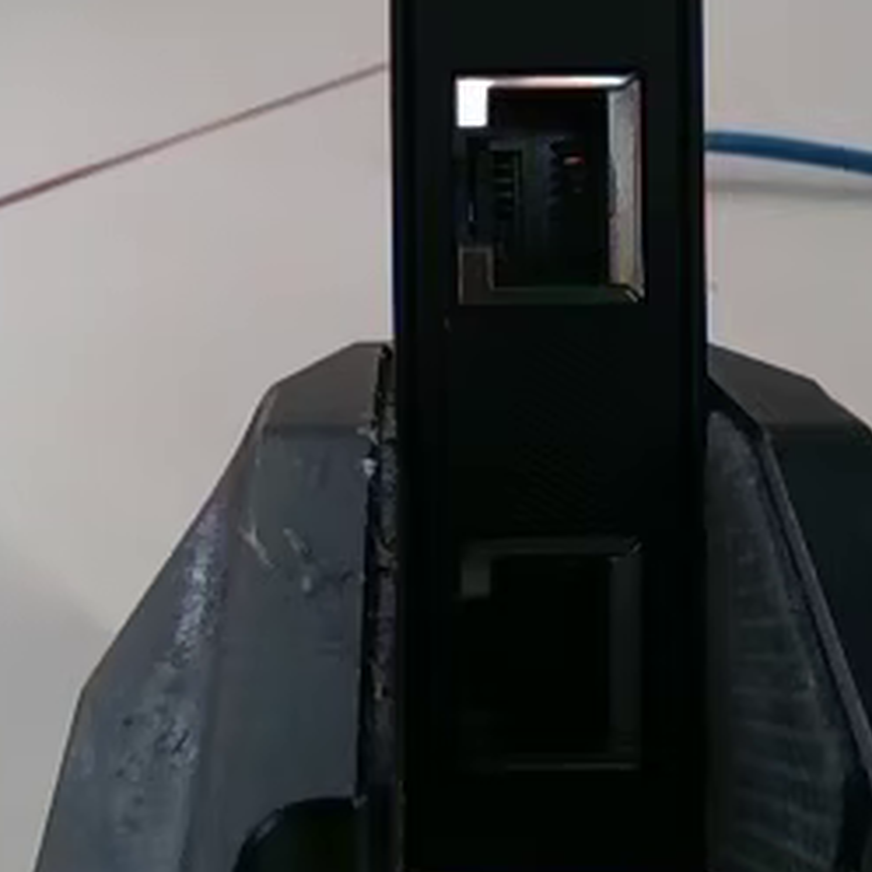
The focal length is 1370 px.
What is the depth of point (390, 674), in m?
0.064
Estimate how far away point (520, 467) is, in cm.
8.0
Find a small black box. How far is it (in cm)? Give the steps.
Position in the image: (544, 457)
Edge pixels: (397, 418), (705, 418)
Apparent span = 705 - 397 = 308 px
Physical span ~ 1.8 cm
Distance = focal length * physical span / apparent span = 1370 * 1.8 / 308 = 8.0 cm
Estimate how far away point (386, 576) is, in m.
0.067
